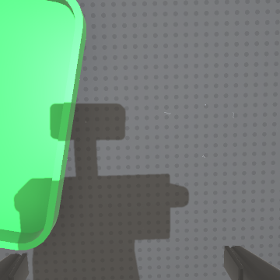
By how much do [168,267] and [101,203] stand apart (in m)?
0.103

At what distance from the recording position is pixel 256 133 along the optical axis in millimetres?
317

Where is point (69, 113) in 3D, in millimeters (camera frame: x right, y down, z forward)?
(-67, -25, 277)

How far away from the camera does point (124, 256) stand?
12.78 inches

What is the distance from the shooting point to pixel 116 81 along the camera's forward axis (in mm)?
303

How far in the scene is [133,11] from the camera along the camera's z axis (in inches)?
11.65

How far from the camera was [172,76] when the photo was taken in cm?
30.6

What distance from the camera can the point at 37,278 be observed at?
322 millimetres

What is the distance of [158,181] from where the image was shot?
31.7 centimetres

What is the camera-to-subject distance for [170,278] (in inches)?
13.02

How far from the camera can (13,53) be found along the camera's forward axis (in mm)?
291

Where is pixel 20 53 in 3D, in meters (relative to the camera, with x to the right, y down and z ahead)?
(-0.120, -0.087, 0.291)

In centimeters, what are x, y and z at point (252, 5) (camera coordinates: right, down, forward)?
(11.3, -13.6, 30.2)
